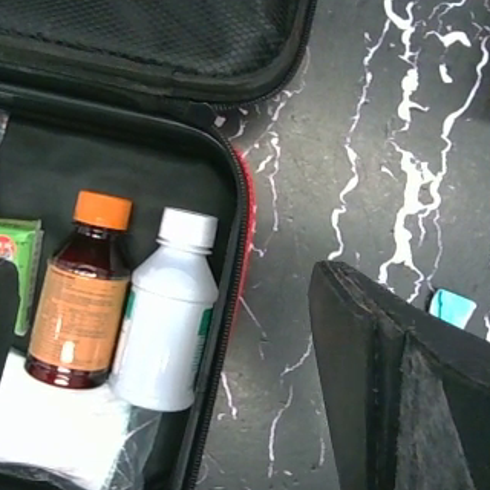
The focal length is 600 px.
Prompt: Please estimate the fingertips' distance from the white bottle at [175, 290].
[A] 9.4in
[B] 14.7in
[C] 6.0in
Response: [C] 6.0in

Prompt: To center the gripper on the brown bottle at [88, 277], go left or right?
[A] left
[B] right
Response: [A] left

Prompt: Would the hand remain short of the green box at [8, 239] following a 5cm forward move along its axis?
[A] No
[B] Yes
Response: [B] Yes

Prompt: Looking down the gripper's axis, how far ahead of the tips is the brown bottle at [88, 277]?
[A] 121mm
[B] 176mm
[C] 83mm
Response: [C] 83mm

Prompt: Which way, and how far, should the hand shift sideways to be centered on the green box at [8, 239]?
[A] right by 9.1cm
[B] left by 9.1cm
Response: [B] left by 9.1cm

